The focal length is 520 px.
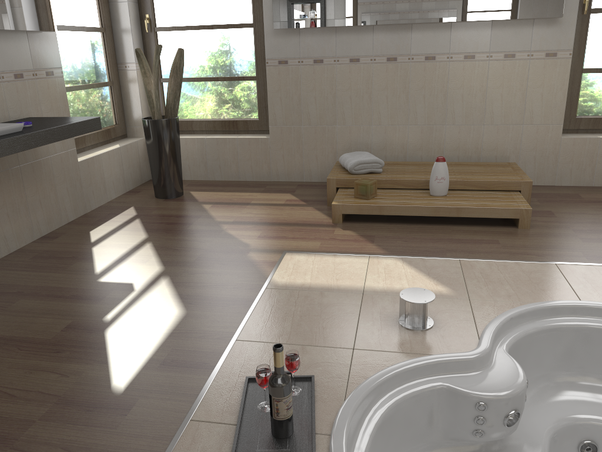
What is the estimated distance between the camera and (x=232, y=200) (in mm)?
4197

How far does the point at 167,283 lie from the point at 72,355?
696mm

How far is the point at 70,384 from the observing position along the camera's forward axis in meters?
1.93

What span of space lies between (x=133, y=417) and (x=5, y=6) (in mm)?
2572

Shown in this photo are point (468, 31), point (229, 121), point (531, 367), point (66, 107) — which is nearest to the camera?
point (531, 367)

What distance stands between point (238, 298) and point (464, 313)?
106 centimetres

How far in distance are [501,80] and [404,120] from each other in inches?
31.7

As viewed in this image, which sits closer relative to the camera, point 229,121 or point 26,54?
point 26,54

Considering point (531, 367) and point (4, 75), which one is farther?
point (4, 75)

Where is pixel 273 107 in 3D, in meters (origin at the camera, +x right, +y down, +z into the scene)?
(-0.24, -1.03, 4.56)

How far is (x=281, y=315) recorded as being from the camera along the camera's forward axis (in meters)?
2.37

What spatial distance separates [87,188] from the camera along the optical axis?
400 centimetres

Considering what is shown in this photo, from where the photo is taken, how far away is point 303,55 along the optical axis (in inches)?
172

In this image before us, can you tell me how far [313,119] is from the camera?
453 cm

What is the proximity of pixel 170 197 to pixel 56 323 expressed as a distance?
2064 millimetres

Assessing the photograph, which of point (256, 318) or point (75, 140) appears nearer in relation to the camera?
point (256, 318)

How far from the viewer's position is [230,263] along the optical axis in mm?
2960

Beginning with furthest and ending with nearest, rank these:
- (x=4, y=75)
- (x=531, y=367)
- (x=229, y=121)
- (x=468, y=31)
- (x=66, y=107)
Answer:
1. (x=229, y=121)
2. (x=468, y=31)
3. (x=66, y=107)
4. (x=4, y=75)
5. (x=531, y=367)

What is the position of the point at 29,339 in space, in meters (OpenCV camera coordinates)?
(-1.16, 0.49, 2.23)

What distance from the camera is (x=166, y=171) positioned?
4.23 m

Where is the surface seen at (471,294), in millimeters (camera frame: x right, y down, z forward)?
(819, 329, 2507)

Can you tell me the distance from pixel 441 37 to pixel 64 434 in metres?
3.76

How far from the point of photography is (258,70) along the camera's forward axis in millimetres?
4638
